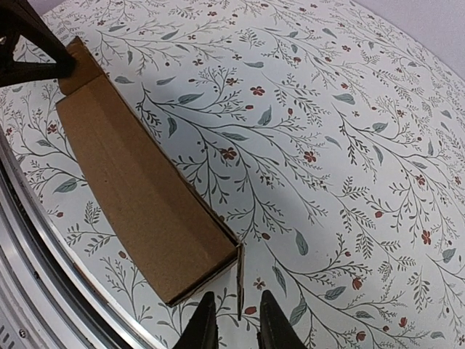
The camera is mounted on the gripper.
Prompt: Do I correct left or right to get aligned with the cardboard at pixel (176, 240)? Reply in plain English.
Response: To reach the cardboard at pixel (176, 240), the hand has to go left.

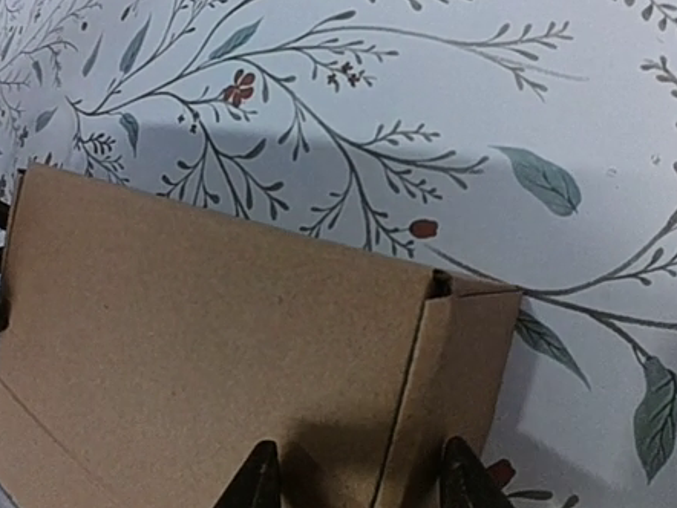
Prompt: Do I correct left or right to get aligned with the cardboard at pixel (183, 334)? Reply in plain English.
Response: To reach the cardboard at pixel (183, 334), the hand has to go left.

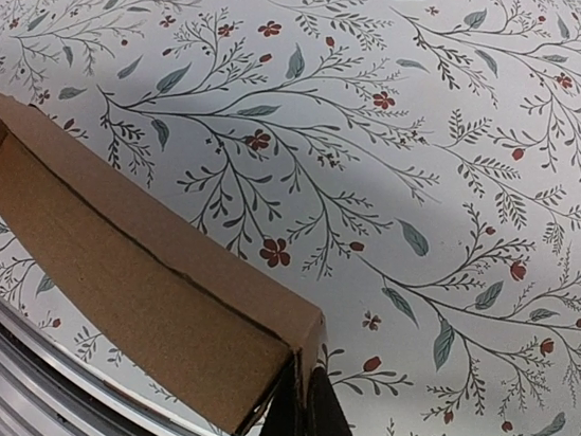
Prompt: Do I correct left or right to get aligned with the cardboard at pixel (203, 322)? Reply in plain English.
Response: To reach the cardboard at pixel (203, 322), the hand has to go left.

